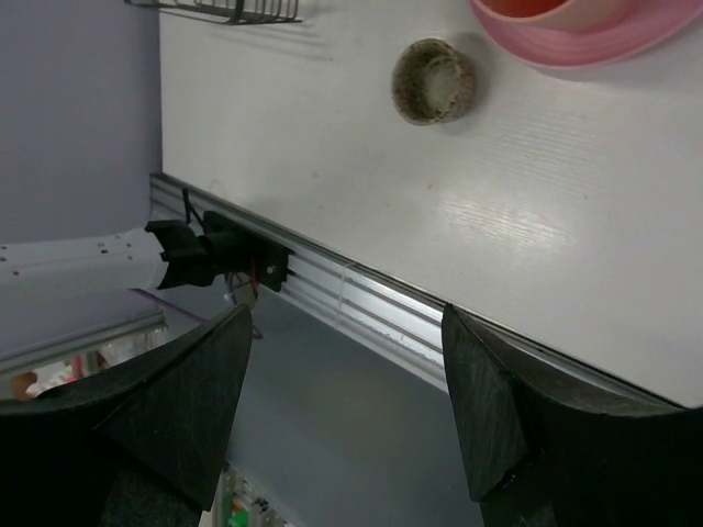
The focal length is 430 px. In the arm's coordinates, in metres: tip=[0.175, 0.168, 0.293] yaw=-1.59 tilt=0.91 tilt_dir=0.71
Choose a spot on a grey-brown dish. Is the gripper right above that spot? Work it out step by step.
Grey-brown dish: pixel (433, 76)
Spot straight below the gripper: (578, 219)
Gap right in the image ≈ -0.139 m
Gap up in the image ≈ 0.124 m
Image right, in the arm's axes = (cos(yaw), sin(yaw)) = (cos(-1.59), sin(-1.59)) = (-0.019, -1.000)
Image up, in the arm's axes = (-sin(yaw), cos(yaw)) = (1.000, -0.019)
Move = gap right * image right + gap up * image up = -0.139 * (-0.019, -1.000) + 0.124 * (1.000, -0.019) = (0.127, 0.137) m
New position = tip + move = (0.175, 0.168) + (0.127, 0.137) = (0.302, 0.305) m
Length of the move = sqrt(0.127^2 + 0.137^2) = 0.187 m
Lined up (within 0.02 m)? 0.187 >= 0.02, so no
